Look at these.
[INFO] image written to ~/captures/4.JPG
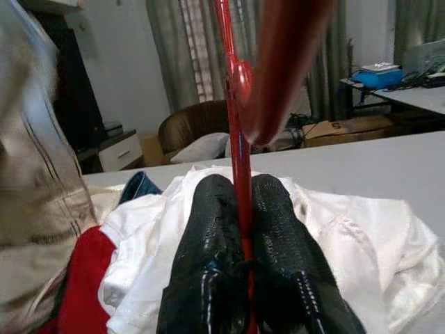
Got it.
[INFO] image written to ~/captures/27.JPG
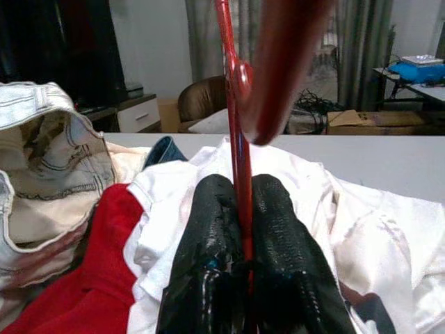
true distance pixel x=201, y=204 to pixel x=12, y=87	33.2cm
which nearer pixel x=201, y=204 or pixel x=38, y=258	pixel x=201, y=204
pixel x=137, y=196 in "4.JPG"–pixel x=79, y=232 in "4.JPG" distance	9.4cm
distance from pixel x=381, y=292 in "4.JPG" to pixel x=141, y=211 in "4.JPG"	23.9cm
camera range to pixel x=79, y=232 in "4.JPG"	34.7cm
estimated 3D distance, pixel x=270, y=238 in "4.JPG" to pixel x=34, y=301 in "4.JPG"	31.2cm
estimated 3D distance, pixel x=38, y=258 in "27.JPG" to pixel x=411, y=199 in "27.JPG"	41.9cm
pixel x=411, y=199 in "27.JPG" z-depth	35.6cm
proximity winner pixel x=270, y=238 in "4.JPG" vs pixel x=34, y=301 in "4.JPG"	pixel x=270, y=238 in "4.JPG"
